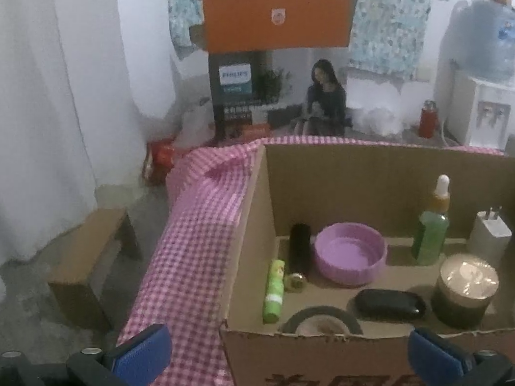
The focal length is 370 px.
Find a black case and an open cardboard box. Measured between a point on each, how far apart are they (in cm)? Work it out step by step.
Black case: pixel (389, 305), depth ≈ 30.2 cm
Open cardboard box: pixel (318, 367), depth ≈ 19.5 cm
Gap in the image plane ≈ 7.0 cm
Depth gap = 30.2 − 19.5 = 10.7 cm
Straight-line distance = √(gap in the image plane² + depth gap²) = √(7.0² + 10.7²) = 12.8 cm
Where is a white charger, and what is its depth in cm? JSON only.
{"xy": [491, 232], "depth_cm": 32.2}
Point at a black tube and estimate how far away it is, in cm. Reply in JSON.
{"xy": [299, 246], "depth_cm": 35.6}
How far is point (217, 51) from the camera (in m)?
0.957
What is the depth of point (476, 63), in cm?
141.5
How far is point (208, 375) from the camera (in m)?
0.273
